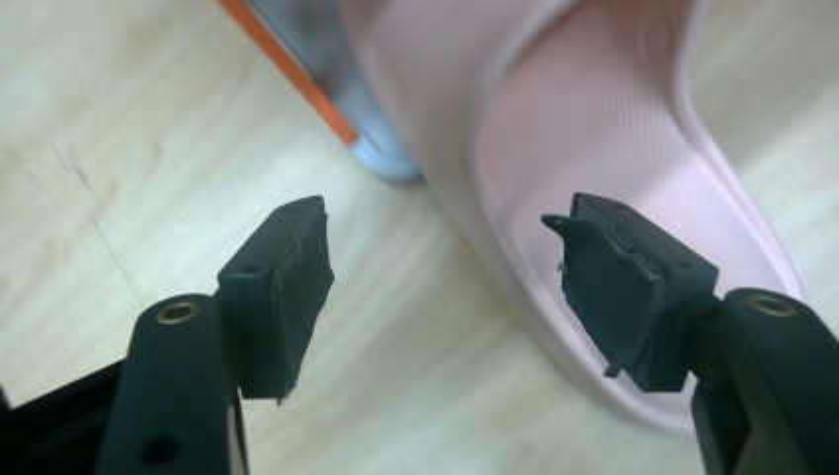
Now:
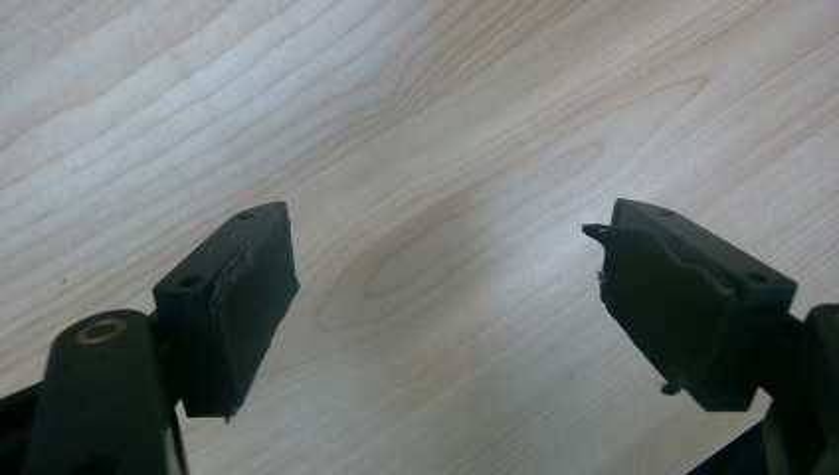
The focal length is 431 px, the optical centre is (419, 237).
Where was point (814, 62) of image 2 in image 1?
hidden
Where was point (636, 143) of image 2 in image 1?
[560, 444]
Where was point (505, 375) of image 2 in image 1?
out of view
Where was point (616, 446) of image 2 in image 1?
out of view
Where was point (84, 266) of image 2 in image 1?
out of view
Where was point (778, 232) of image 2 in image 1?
out of view
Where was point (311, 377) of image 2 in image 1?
out of view
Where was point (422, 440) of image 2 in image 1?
out of view
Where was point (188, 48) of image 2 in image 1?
hidden
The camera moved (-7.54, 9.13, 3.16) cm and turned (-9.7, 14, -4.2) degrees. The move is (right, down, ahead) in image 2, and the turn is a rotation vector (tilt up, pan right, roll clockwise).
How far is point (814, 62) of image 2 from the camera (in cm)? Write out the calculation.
In image 1: hidden, so can't triangulate
Depth by eye ≈ 16.6 cm
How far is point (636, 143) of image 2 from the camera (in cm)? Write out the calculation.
In image 1: (560, 444)
Lens distortion: small
Corrected for the turn = (560, 444) rotated by (9.7, -14, 4.2) degrees = (434, 358)
Parallax in y = 358 - 143 = 215 px
Pixels from centre = 358 - 237 = 121 px
Depth = (focal length * move down - pixels from centre * move ahead) / parallax = (431 * 9.13 - 121 * 3.16) / 215 = (3935.03 - 382.36) / 215 = 3552.67 / 215 = 16.5 cm
